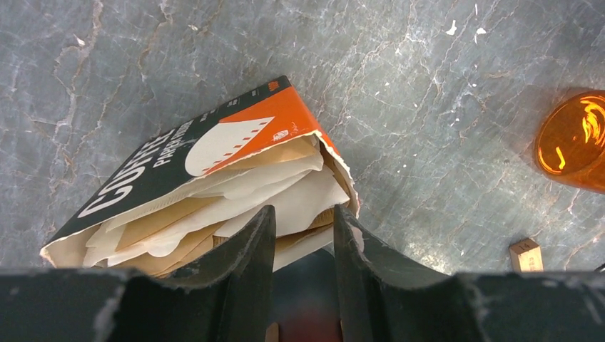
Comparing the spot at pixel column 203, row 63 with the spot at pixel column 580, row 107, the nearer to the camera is the spot at pixel column 203, row 63.
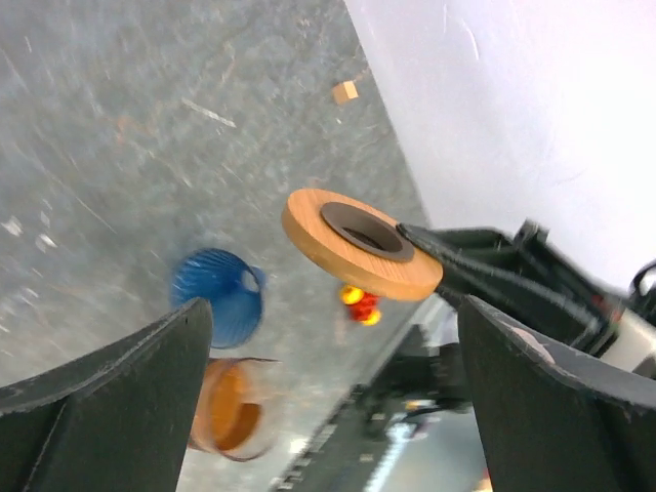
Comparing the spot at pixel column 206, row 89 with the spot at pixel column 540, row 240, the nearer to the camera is the spot at pixel column 540, row 240.
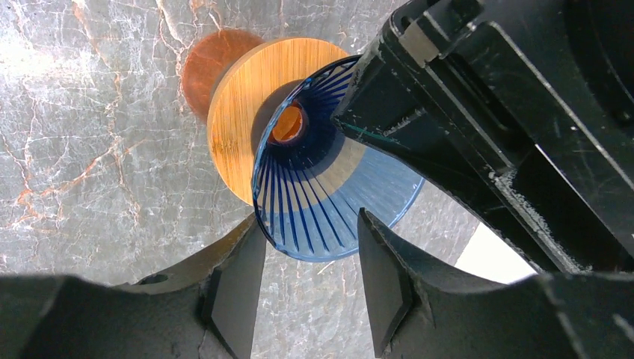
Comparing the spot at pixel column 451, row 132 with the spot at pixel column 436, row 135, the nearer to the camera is the spot at pixel column 451, row 132.
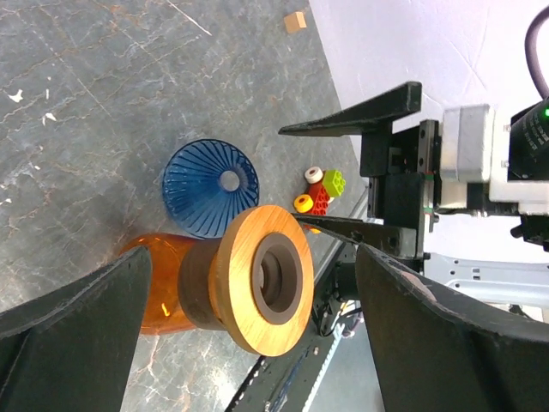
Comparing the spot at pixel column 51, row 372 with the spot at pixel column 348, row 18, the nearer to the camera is the spot at pixel column 51, row 372.
